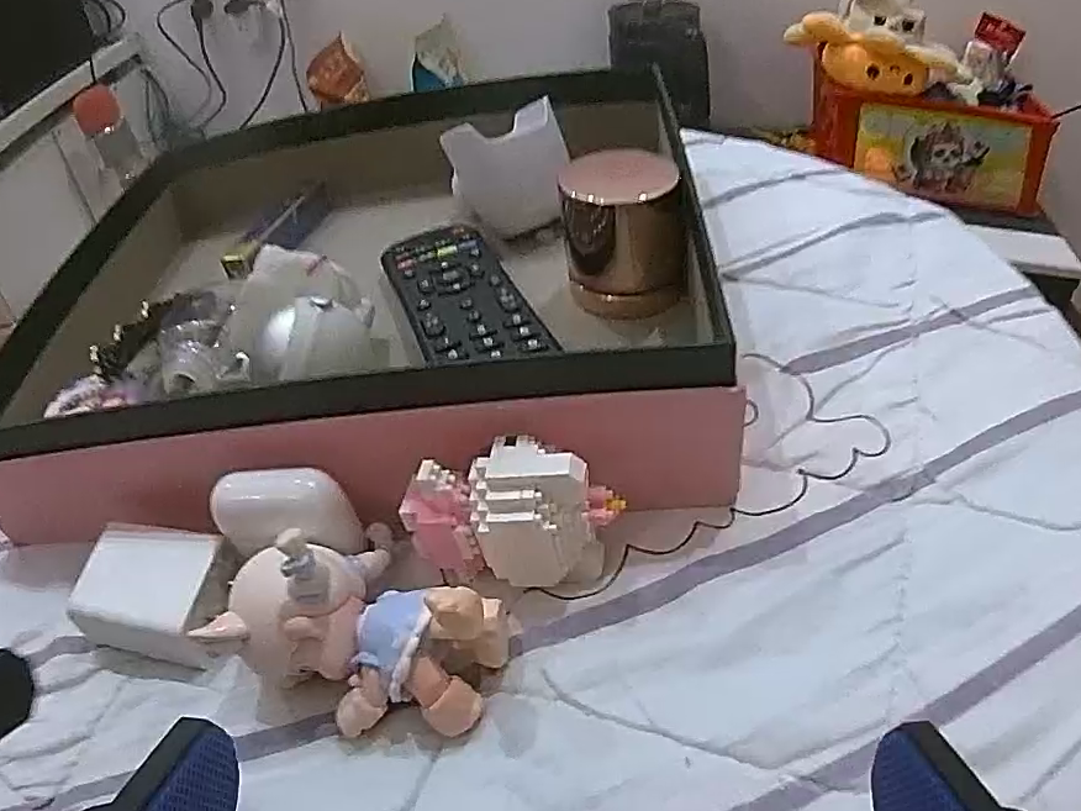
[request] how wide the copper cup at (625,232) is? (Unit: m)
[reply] I'd put it at 0.045 m.
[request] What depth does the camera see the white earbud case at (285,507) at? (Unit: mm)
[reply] Looks like 203 mm.
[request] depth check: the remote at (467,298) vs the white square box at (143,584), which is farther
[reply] The remote is farther.
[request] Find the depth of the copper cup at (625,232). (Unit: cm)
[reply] I'd estimate 25.6 cm.
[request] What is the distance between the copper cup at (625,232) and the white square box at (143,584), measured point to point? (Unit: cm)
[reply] ~19.8 cm
